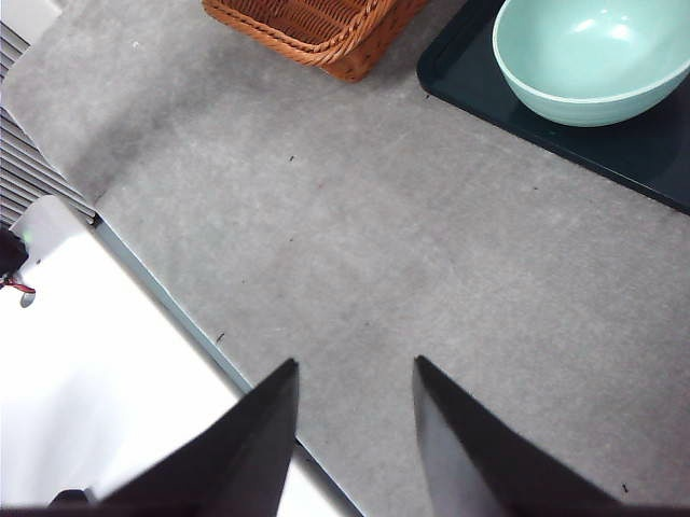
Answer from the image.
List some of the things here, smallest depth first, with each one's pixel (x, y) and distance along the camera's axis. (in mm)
- black tray: [648, 153], 302 mm
- mint green bowl: [575, 63], 344 mm
- brown wicker basket: [345, 39], 353 mm

